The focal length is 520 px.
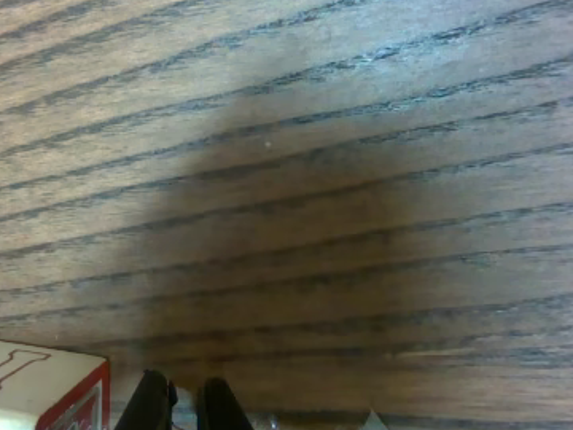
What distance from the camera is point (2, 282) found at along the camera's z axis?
0.344 feet

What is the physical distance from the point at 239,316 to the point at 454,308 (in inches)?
1.54

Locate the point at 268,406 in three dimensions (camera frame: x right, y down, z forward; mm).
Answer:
(-4, 38, 103)

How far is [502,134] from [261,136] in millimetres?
41

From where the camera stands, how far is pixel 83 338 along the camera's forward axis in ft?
0.343

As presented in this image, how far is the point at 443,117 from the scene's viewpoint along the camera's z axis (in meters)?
0.096

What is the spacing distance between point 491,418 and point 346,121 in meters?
0.060

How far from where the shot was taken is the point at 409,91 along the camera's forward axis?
96mm

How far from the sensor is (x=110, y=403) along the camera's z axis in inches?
4.15

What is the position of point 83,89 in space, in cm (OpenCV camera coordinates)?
(-4.1, -2.6, 10.0)

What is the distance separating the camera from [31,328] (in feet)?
0.346

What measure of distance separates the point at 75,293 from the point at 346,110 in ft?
0.216

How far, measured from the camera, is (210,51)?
0.321 ft

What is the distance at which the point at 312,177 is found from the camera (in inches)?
3.88

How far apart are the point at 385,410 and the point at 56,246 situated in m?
0.073

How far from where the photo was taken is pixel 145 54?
9.9 cm

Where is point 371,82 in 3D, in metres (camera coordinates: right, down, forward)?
(0.015, -0.024, 0.096)
